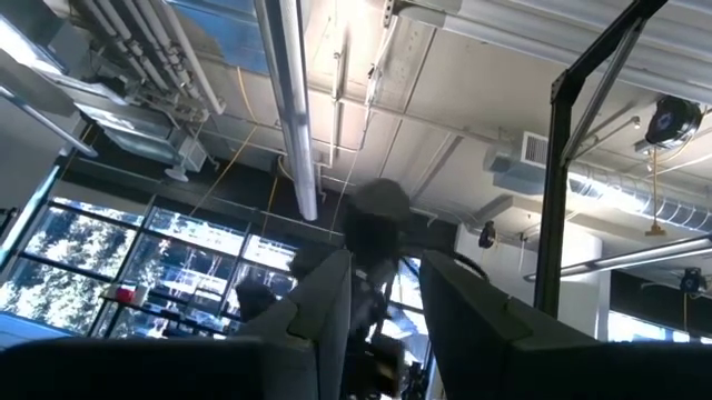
In this image, the depth of the spot at [69, 36] is roughly 235 cm.
Checking the spot at [68, 122] against the spot at [220, 68], the farther from the camera turns out to be the spot at [68, 122].
The z-distance from the camera to the spot at [72, 109] is 324 cm.
